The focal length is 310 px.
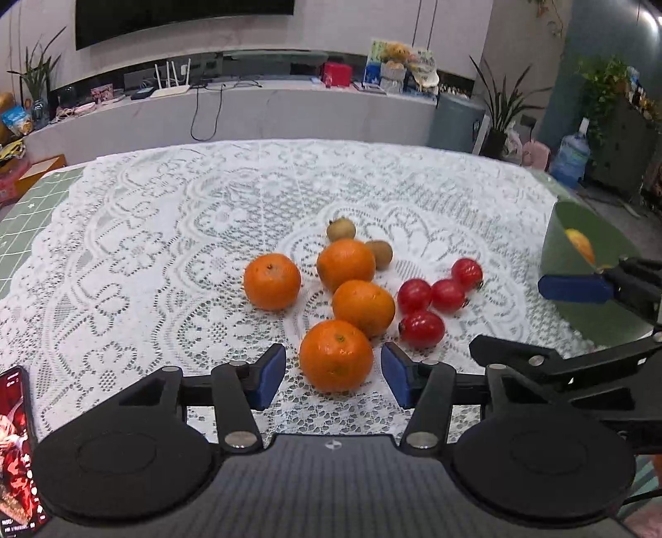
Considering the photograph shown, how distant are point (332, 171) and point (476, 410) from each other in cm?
34.9

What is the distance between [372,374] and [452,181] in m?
0.36

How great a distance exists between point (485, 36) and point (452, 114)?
0.80m

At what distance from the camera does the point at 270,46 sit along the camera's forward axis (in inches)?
49.80

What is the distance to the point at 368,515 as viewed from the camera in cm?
3.9

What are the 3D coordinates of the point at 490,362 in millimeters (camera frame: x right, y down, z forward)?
(79, 43, 136)

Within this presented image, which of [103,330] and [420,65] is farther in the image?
[420,65]

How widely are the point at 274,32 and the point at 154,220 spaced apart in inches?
59.22

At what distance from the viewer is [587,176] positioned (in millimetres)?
1833

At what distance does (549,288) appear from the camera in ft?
0.54

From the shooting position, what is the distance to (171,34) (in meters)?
1.06

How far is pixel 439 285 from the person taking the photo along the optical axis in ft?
0.82

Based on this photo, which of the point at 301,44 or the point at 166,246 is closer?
the point at 166,246

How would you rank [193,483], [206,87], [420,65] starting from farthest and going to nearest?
[420,65], [206,87], [193,483]

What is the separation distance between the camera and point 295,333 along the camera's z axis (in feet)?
0.73

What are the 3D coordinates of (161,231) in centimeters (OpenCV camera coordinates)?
(-18.1, -4.7, 28.9)

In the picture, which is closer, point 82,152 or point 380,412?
point 380,412

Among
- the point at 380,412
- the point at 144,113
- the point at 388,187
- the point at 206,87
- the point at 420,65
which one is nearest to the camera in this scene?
the point at 380,412

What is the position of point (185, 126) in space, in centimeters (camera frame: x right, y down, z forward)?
(-71.7, -73.2, 125.3)

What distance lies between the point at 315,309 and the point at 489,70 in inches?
81.19

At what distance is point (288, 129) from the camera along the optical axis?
1.40 m

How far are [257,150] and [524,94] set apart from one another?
1.95 meters

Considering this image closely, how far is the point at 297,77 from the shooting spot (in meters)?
1.44
